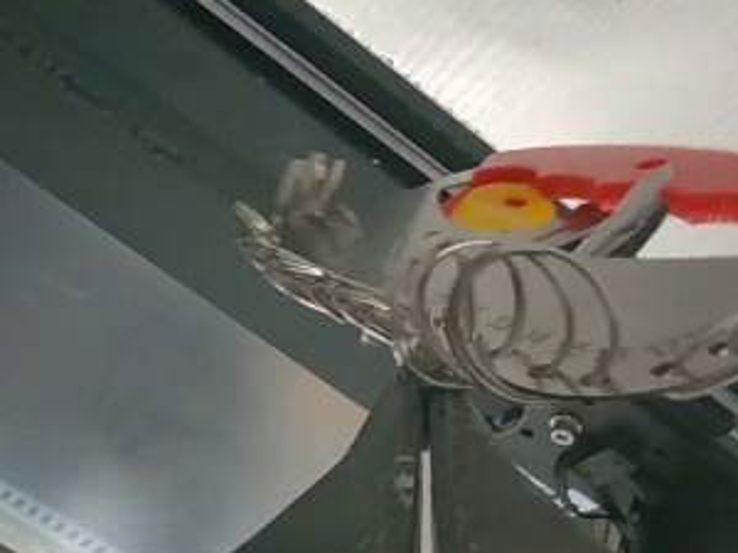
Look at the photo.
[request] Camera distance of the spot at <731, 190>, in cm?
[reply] Maybe 15.3 centimeters.
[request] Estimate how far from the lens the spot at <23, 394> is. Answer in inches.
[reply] 22.7 inches.
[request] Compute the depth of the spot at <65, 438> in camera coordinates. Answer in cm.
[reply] I'd estimate 59.8 centimeters.
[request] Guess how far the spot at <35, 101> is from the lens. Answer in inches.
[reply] Maybe 15.1 inches.
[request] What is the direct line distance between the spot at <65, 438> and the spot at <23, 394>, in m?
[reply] Roughly 0.041 meters in a straight line.
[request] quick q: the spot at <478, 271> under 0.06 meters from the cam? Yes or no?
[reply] no
